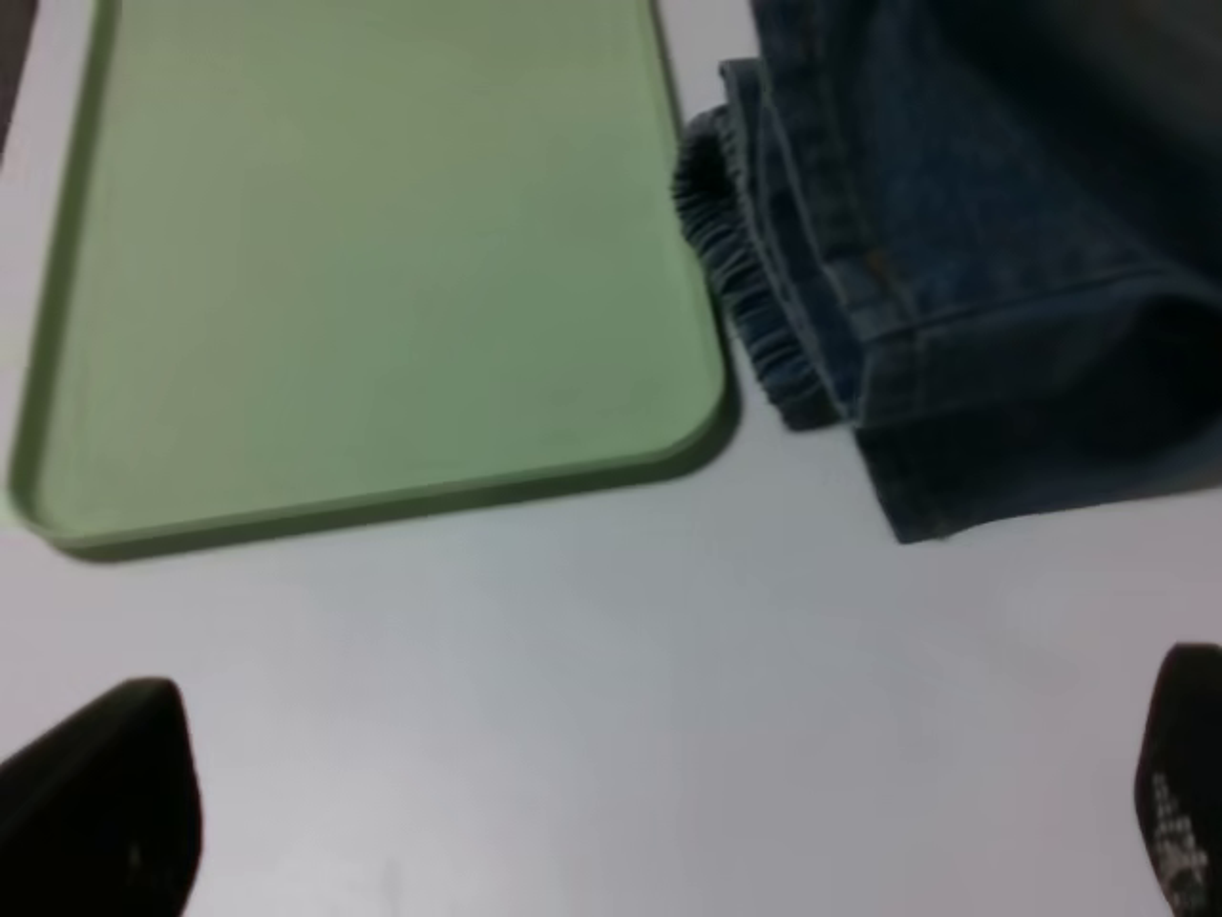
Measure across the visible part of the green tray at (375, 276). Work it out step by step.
Physical size ~ 22.5 cm
Opposite edges: (50, 277), (697, 277)
Size in pixels = 697 - 50 = 647 px
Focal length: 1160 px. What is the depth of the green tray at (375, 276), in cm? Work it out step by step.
Depth = focal length * physical size / size in pixels = 1160 * 22.5 / 647 = 40.3 cm
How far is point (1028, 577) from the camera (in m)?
0.32
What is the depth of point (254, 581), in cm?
33.9
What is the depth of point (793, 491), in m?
0.34
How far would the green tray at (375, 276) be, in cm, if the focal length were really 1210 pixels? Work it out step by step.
Depth = focal length * physical size / size in pixels = 1210 * 22.5 / 647 = 42.1 cm
